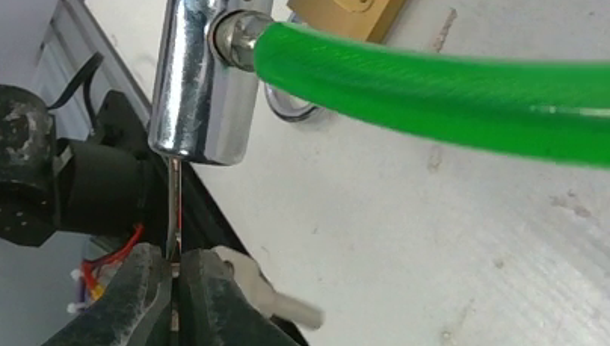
Between the spot at pixel column 198, row 71 and the spot at pixel column 289, row 11, the lens is nearest to the spot at pixel column 198, row 71.
Seen from the camera, of the spot at pixel column 203, row 145 and the spot at pixel column 426, row 26 the further one is the spot at pixel column 426, row 26.
In this image, the depth of the spot at pixel column 325, row 334 is roughly 0.32 m.
The camera's distance to the spot at pixel column 236, row 156 comes out to 0.15 m.
